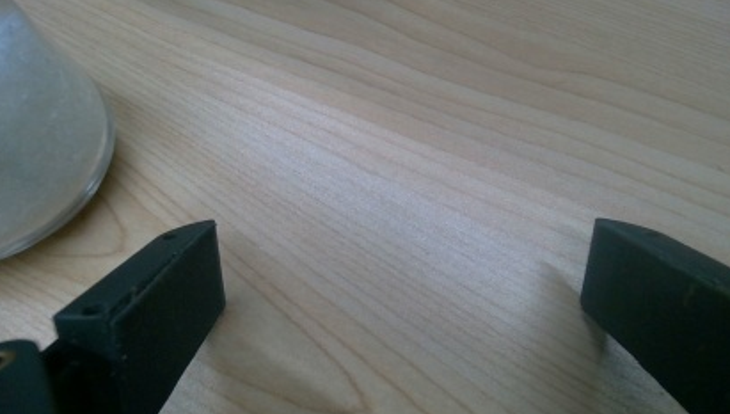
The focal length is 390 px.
Prompt: Kindly provide the distance between point <656, 297> and point <189, 336>. Use inches. Round it.
Response: 4 in

Prompt: Point <189, 336> and point <242, 326>: which is further from the camera?
Response: Point <242, 326>

Prompt: What's the additional depth of point <631, 128> compared with point <656, 297>, in inches? Round it.
Response: 3 in

